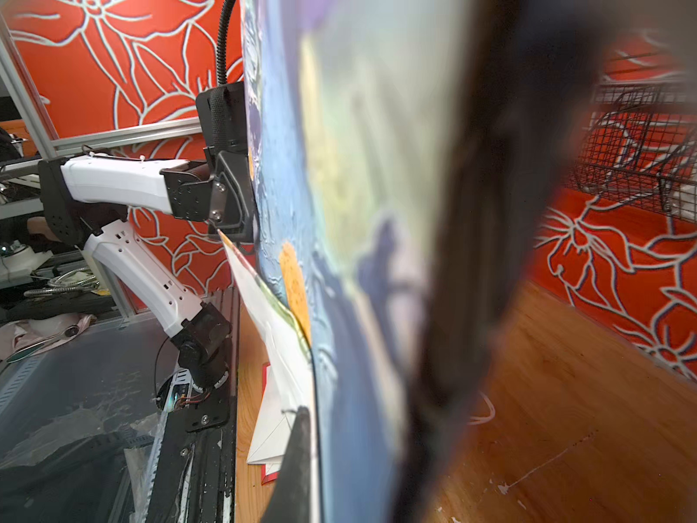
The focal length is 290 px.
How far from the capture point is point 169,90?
1.912ft

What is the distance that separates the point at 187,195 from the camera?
13.53 inches

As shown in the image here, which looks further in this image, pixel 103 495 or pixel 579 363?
pixel 579 363

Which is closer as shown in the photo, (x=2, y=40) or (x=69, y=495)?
(x=69, y=495)

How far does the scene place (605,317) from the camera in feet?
2.179

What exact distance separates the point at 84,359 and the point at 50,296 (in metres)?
0.247

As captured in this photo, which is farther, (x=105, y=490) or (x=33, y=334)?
(x=33, y=334)

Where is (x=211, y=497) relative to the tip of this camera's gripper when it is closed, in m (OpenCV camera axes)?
(-0.181, 0.259, 0.299)

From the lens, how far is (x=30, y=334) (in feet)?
2.123

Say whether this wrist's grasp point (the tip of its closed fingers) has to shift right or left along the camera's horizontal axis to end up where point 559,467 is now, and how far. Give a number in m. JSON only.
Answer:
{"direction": "right", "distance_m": 0.287}

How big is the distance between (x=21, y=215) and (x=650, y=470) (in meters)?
1.292

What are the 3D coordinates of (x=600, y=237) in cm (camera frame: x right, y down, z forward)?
(49.6, -4.5, 64.7)

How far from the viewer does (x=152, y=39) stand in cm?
54.2

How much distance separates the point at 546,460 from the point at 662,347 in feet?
1.112

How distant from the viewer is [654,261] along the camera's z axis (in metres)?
0.577

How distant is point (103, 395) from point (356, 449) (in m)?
0.694

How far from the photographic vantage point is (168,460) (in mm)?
434

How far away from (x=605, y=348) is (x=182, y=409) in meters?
0.781

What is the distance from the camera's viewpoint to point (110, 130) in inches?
22.53

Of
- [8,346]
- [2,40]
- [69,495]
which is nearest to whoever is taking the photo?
[69,495]

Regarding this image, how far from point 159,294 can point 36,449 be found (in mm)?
338

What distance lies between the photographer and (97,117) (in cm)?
55.6

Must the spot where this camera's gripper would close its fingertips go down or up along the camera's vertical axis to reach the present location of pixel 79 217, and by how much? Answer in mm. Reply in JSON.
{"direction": "up", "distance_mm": 108}

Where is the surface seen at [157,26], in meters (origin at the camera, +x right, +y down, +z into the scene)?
(-0.385, -0.441, 0.537)

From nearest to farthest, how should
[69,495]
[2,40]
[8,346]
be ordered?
[69,495]
[2,40]
[8,346]

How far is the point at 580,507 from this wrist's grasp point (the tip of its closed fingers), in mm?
470

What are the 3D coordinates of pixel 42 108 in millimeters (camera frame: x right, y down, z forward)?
(-623, -289, 518)
